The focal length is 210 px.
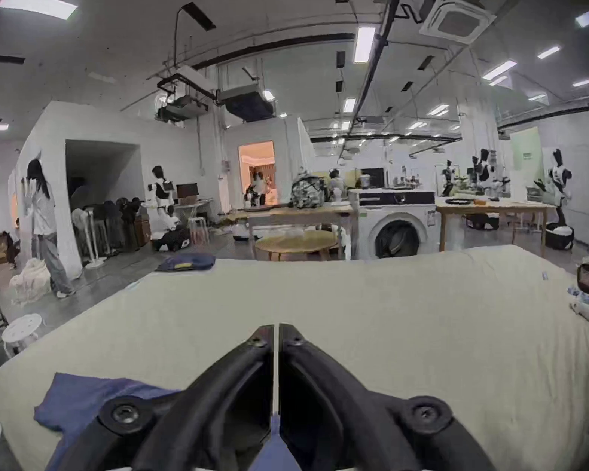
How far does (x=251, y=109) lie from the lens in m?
5.025

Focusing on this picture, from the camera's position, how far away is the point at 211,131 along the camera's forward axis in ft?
17.870

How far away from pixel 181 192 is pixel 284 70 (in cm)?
538.3

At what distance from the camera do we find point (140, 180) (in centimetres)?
387.5

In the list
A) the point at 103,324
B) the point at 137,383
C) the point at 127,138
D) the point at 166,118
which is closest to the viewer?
the point at 137,383

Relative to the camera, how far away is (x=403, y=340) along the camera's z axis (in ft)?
1.379

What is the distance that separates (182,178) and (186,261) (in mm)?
5286

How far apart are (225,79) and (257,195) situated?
4.426m

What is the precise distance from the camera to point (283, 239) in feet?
6.409

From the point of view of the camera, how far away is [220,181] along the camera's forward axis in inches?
230.68

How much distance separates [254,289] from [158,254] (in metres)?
3.330

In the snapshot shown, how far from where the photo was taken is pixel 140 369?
320 millimetres

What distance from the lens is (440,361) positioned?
1.097 feet

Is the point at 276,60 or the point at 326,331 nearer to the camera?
the point at 326,331

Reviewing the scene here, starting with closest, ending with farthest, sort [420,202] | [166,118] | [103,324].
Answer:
1. [103,324]
2. [420,202]
3. [166,118]

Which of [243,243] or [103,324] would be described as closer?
[103,324]

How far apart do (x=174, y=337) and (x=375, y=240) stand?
1355 millimetres

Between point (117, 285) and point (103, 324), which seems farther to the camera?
point (117, 285)

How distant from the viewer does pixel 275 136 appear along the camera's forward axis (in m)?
5.999

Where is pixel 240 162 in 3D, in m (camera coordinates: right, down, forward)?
(-1.683, -2.322, 6.344)

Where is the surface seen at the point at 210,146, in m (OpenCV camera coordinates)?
(-2.403, -2.634, 5.551)

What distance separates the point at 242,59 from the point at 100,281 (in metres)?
6.776

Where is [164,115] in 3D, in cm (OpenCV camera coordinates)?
(-346.2, -332.7, 447.6)
